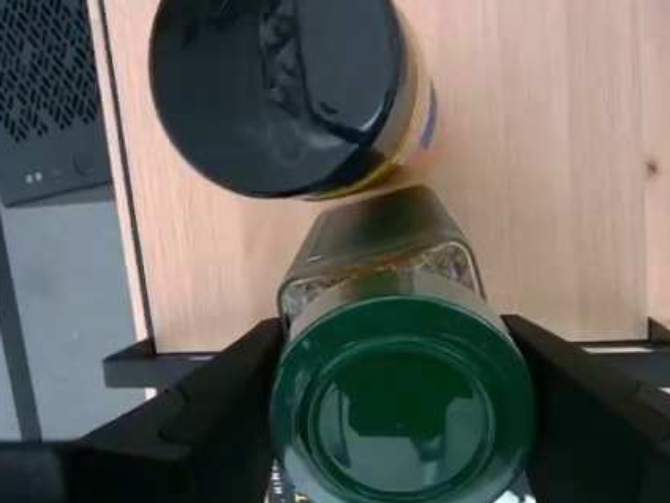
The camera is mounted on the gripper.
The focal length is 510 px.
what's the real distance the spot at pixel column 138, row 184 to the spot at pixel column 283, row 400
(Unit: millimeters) The distance is about 161 mm.
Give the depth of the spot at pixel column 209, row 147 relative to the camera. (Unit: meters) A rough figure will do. Roughly 0.09 m.
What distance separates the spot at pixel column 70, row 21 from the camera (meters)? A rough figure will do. I'd say 0.54 m.
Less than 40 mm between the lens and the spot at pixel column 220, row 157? no
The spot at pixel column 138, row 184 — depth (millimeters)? It's about 216 mm away.
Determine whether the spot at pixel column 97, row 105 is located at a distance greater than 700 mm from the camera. no
